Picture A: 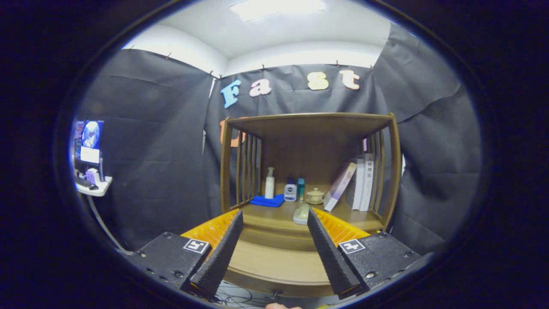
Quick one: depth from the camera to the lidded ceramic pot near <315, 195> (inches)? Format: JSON {"answer_in": 24}
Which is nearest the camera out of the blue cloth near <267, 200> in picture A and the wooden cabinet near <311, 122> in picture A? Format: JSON {"answer": "wooden cabinet"}
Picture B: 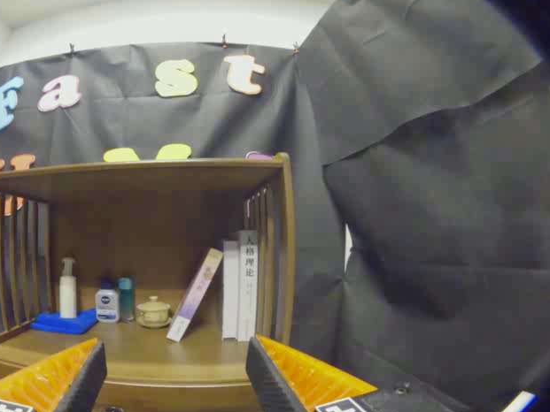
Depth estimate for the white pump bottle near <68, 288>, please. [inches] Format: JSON {"answer_in": 22}
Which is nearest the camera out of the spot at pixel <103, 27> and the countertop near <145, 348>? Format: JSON {"answer": "countertop near <145, 348>"}
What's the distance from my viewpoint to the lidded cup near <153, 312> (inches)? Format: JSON {"answer_in": 23}
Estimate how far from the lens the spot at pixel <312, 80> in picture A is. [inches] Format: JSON {"answer_in": 45}
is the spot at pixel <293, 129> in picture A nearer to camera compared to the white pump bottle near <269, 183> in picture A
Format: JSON {"answer": true}
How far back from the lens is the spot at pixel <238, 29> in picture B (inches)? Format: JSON {"answer_in": 55}
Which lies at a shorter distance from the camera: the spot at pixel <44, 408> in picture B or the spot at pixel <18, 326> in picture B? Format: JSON {"answer": "spot at pixel <44, 408> in picture B"}
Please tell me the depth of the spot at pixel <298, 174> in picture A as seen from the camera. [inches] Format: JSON {"answer_in": 28}
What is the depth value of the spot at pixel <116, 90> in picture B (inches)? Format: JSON {"answer_in": 44}
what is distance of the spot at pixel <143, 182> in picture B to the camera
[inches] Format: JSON {"answer_in": 19}
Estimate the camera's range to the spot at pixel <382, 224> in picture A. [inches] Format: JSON {"answer_in": 11}
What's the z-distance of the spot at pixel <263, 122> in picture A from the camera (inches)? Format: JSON {"answer_in": 18}
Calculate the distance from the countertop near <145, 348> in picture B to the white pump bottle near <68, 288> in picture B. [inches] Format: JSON {"answer_in": 12}
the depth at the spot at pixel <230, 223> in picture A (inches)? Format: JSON {"answer_in": 4}
